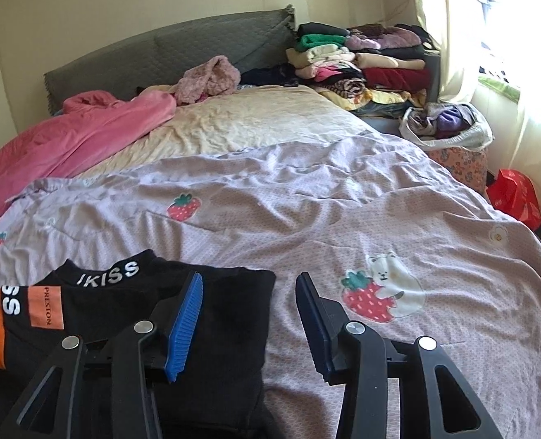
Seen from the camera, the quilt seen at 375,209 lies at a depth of 326 mm.
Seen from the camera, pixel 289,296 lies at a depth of 252 mm.
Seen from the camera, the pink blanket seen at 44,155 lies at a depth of 586 mm.
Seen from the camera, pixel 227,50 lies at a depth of 1541 mm.
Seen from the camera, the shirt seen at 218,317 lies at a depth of 218 mm.
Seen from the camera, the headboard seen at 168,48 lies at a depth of 1475 mm.
